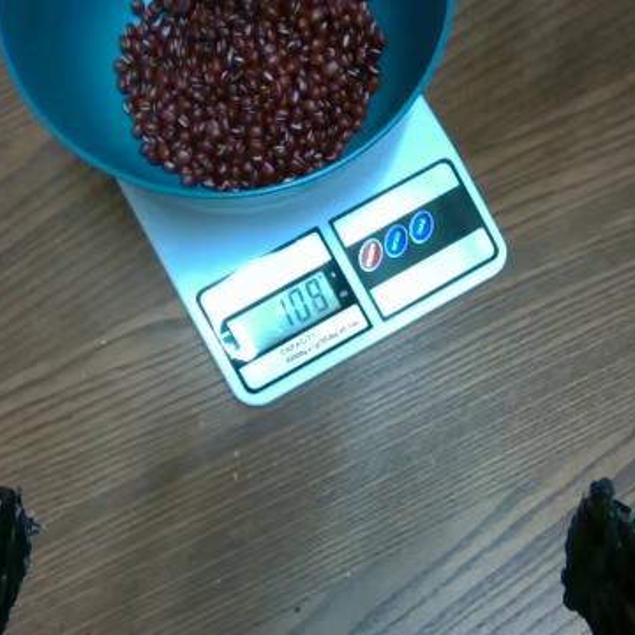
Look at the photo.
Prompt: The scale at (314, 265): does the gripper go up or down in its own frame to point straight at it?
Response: down

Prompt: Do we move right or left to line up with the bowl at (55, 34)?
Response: left

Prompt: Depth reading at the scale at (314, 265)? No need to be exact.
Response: 0.28 metres

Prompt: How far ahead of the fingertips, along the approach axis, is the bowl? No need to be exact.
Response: 0.19 metres

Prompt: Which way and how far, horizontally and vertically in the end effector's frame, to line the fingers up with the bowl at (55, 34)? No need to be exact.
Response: 0.10 metres to the left; 0.07 metres up

